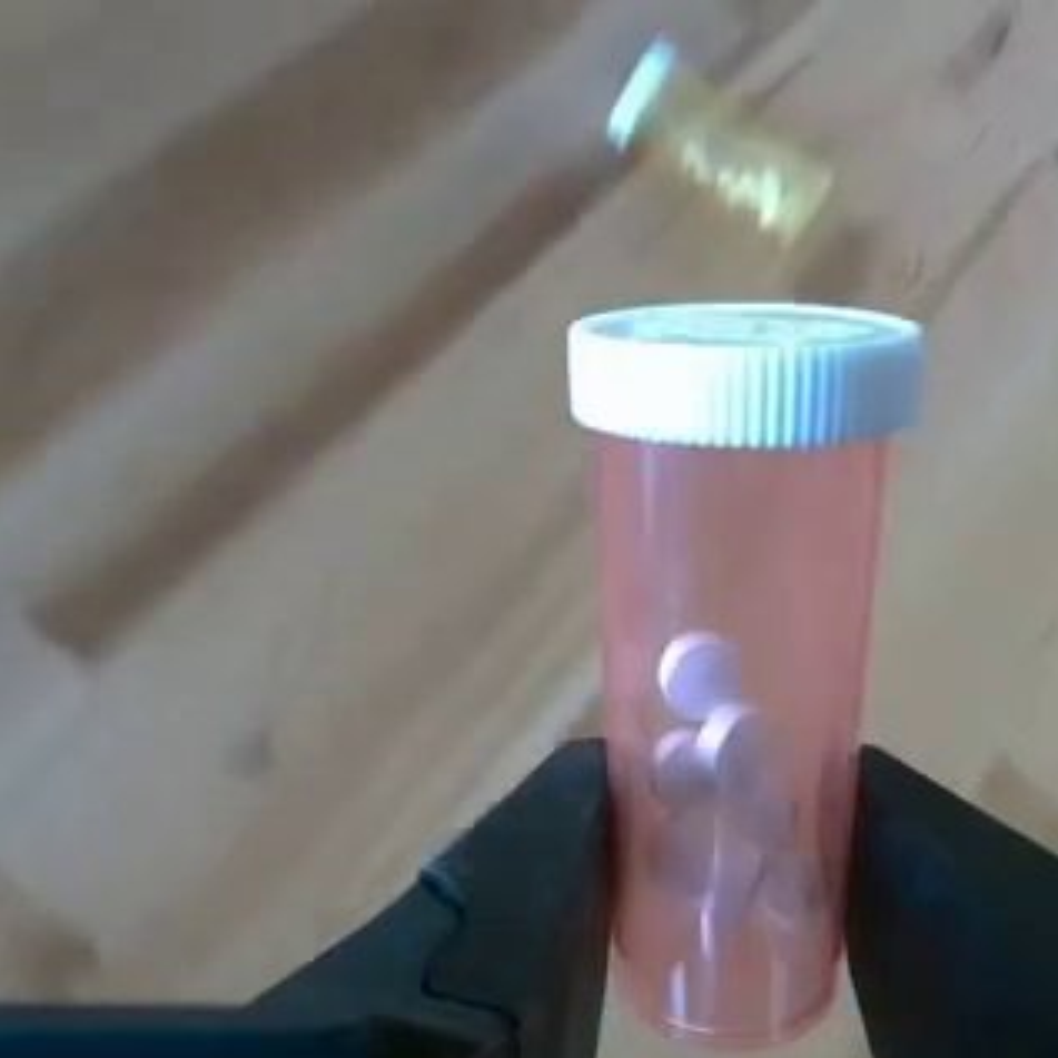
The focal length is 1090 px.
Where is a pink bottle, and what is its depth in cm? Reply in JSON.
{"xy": [742, 398], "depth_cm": 7.8}
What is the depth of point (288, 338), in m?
0.268
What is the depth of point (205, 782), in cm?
23.3
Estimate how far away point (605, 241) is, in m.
0.304
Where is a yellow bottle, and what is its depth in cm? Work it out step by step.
Position in the image: (682, 121)
Opposite edges: (629, 84), (810, 226)
Span in pixels = sqrt((810 - 629)^2 + (226 - 84)^2) = 230 px
Physical span ≈ 6.8 cm
Depth = focal length * physical span / span in pixels = 1090 * 6.8 / 230 = 32.2 cm
